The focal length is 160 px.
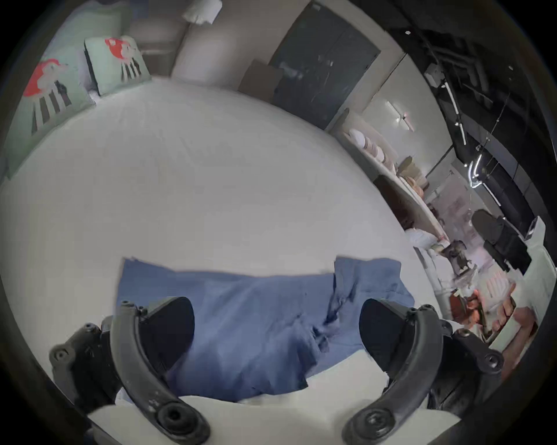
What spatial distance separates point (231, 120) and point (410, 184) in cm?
492.9

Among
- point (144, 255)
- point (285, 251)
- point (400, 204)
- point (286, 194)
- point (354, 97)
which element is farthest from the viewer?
point (354, 97)

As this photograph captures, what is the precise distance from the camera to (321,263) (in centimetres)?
26.8

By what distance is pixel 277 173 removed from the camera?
38.3 centimetres

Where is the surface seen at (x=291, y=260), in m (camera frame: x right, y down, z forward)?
(0.019, 0.058, 0.243)

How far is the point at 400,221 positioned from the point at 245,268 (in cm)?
178.2

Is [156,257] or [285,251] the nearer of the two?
[156,257]

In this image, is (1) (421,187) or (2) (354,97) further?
(1) (421,187)

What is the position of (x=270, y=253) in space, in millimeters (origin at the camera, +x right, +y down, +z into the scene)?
(-12, 45, 235)

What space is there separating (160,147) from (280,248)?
0.310 meters

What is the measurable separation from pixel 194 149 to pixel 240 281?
0.287m

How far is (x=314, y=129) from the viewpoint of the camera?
3.525ft

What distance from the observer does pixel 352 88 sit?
206.0 cm

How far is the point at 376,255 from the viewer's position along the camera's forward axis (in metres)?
0.374

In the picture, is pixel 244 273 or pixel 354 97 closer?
pixel 244 273

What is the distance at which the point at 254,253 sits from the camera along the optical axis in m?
0.222

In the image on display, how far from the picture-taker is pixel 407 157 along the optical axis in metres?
3.280

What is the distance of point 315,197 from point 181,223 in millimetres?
305

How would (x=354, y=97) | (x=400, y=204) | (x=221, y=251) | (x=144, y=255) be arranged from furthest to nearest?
(x=354, y=97) → (x=400, y=204) → (x=221, y=251) → (x=144, y=255)

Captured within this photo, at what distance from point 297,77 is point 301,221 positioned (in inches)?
108.89

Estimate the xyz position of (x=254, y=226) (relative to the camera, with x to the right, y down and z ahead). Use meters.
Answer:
(-0.038, 0.007, 0.251)

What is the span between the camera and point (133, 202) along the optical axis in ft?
0.561

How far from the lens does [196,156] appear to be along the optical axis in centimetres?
28.7
